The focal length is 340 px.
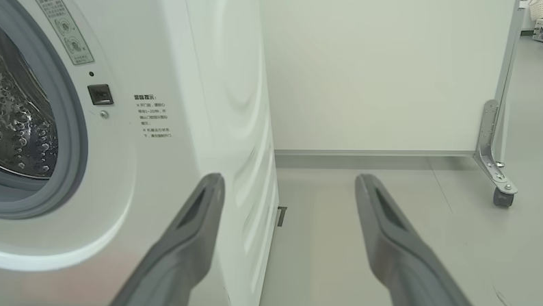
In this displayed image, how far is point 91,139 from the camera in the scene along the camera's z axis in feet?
1.253

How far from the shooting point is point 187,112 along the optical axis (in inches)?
13.21

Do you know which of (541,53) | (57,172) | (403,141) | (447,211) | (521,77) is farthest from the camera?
(541,53)

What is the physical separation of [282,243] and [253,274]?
248 millimetres

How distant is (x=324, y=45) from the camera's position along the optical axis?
92.2 cm

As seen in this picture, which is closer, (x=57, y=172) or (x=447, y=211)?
(x=57, y=172)

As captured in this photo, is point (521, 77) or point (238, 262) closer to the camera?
point (238, 262)

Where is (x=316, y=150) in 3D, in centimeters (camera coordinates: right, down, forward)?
(14.0, -0.8, 106.7)

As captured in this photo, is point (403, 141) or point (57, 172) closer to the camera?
point (57, 172)

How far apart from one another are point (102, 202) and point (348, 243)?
580 millimetres

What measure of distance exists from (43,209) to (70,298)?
157 mm

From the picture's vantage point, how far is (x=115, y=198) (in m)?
0.412

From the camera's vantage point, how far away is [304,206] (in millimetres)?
959

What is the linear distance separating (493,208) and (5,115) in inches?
45.33

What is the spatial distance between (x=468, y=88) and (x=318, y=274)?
657mm

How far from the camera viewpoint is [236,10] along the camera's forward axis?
51.7cm

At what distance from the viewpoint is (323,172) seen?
1.114 meters

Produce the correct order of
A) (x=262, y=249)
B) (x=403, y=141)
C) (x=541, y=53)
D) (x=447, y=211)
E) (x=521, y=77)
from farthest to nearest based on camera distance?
(x=541, y=53) > (x=521, y=77) > (x=403, y=141) > (x=447, y=211) > (x=262, y=249)

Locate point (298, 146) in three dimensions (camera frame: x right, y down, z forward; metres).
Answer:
(0.081, -0.019, 1.069)

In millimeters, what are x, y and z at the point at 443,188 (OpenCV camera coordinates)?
(507, 105, 978)

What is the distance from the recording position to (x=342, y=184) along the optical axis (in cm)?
104.0

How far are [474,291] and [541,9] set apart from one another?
337.9 cm

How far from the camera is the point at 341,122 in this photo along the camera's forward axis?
1.014 m
